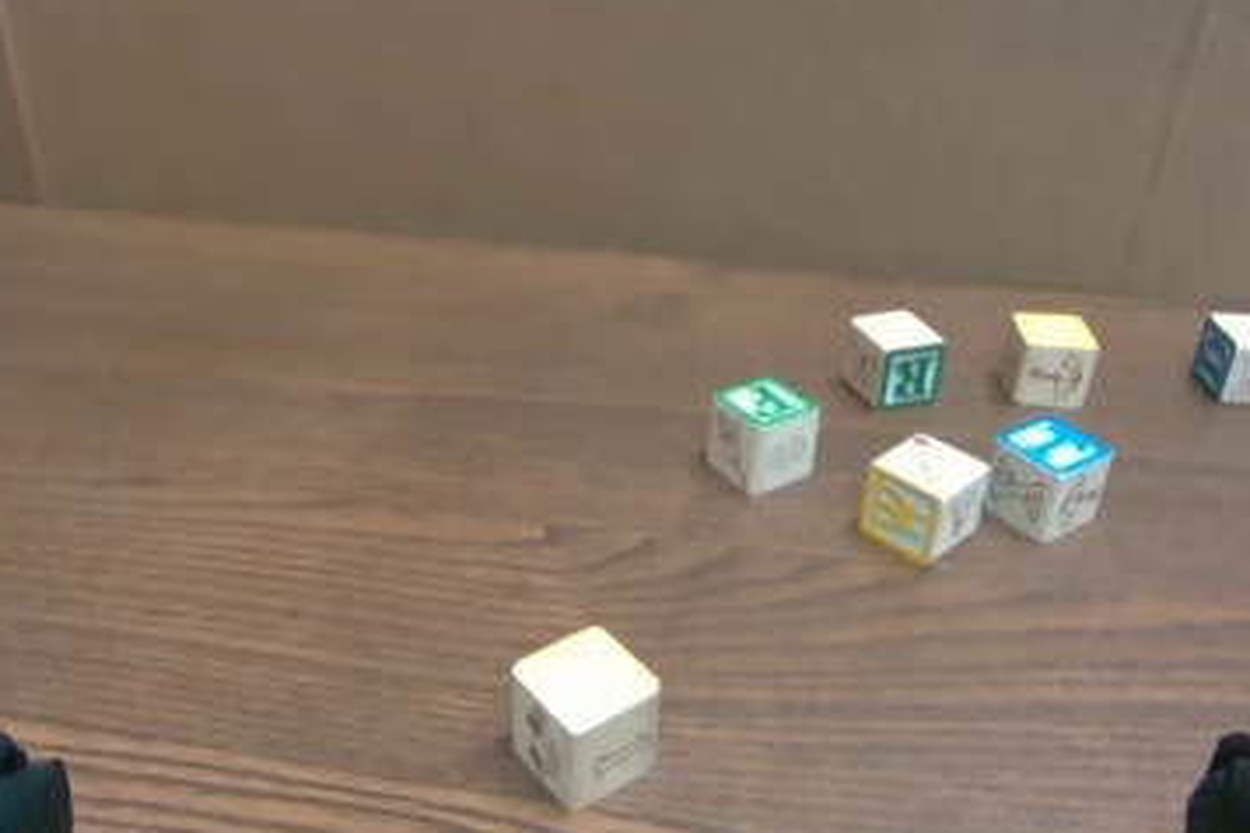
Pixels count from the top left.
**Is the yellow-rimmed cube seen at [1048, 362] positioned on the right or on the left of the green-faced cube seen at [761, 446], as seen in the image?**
Right.

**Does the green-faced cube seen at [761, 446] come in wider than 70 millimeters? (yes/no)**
No.

